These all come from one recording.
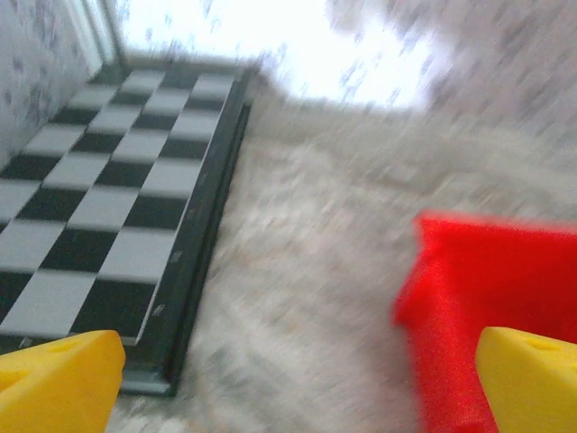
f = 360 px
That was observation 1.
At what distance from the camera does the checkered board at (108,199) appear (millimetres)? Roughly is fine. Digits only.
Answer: 272
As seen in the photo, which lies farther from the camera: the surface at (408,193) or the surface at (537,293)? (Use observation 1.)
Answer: surface at (408,193)
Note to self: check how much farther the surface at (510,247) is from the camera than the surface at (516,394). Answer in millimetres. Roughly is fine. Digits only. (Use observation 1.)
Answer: 142
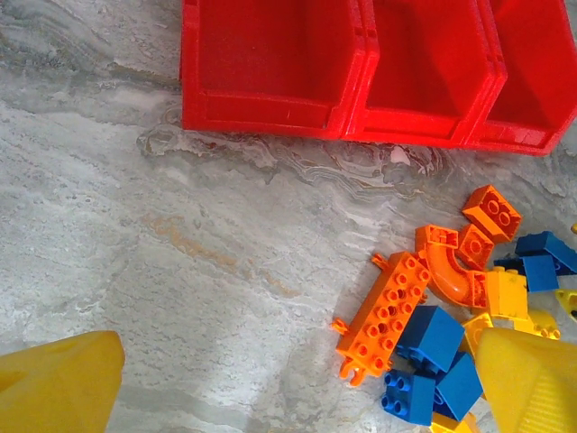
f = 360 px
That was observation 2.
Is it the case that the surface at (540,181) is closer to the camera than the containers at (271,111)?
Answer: no
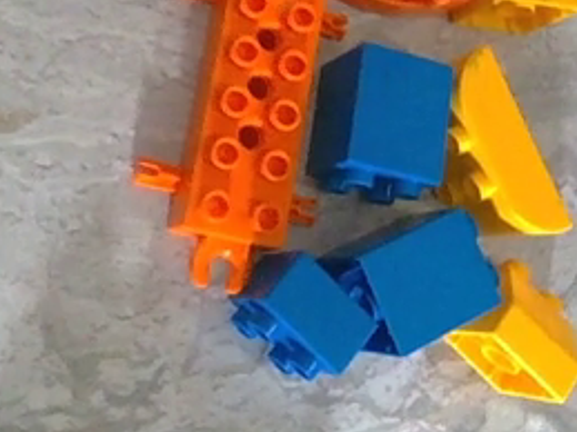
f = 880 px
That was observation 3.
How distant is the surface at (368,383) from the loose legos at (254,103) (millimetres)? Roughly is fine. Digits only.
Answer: 98
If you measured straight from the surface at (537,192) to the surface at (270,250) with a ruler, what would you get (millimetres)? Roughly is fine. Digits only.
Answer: 86
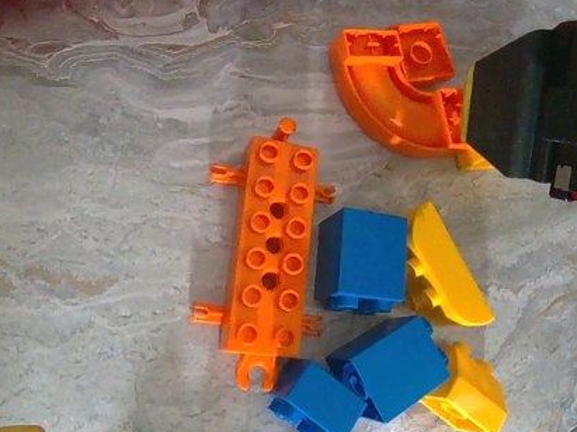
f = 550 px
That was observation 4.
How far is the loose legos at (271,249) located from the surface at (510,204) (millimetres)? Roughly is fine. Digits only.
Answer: 147
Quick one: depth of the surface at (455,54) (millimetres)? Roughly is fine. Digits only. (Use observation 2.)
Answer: 313
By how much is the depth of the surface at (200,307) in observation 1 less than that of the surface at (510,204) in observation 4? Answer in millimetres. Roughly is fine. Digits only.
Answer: 47
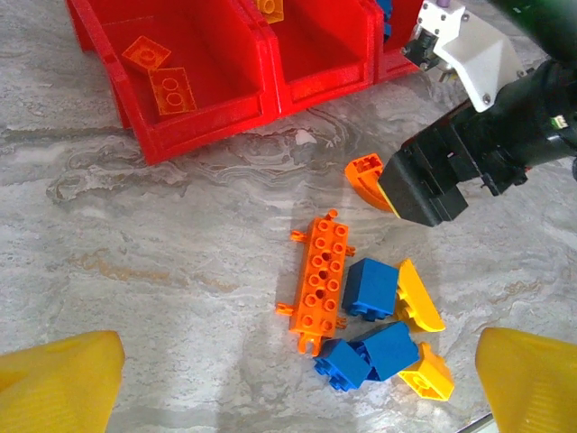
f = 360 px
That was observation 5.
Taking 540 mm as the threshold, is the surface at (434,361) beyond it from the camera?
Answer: no
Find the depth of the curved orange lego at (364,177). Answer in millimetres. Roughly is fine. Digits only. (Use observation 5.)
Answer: 328
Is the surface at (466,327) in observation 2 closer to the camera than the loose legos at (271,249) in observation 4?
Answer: no
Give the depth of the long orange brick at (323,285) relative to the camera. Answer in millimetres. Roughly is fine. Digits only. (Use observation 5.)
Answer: 283
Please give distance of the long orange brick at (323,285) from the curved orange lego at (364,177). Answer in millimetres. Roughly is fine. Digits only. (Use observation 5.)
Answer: 110
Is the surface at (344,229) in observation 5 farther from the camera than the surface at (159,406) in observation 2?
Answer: yes
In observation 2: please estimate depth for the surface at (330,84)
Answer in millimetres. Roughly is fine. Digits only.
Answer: 275
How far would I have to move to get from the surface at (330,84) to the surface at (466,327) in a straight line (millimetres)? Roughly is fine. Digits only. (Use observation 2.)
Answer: 224
